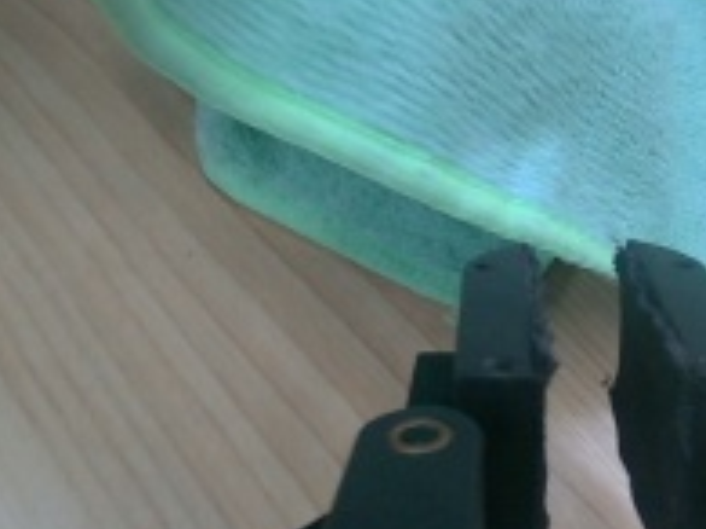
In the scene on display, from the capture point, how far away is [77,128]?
0.230m

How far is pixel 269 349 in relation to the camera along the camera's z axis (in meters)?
0.182

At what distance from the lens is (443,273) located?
17.3 cm

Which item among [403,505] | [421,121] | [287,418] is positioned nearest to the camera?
[403,505]

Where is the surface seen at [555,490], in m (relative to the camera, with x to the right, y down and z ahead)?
(0.040, 0.044, 0.150)

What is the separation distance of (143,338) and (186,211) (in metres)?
0.034

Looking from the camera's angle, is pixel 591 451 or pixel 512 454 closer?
pixel 512 454

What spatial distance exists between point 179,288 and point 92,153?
52 mm

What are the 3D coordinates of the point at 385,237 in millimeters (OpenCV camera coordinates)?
(8, -6, 182)

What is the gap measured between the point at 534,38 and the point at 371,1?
28mm

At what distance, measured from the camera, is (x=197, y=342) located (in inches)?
7.41

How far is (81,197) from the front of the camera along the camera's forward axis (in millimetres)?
218

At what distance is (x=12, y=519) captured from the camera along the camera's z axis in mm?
181

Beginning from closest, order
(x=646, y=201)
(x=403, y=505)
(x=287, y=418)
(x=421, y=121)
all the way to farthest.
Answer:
(x=403, y=505)
(x=421, y=121)
(x=646, y=201)
(x=287, y=418)

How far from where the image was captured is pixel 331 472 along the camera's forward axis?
0.165 metres

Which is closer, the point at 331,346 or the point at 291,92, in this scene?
the point at 291,92

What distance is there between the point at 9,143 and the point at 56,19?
0.045m

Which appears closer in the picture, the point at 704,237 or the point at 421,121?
the point at 421,121

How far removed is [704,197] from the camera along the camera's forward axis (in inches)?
6.23

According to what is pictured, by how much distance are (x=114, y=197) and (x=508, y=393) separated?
0.541 ft

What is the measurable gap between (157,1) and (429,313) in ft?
0.271

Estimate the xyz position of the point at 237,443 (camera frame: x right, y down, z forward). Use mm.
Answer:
(-23, 38, 174)

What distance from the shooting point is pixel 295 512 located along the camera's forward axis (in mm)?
163
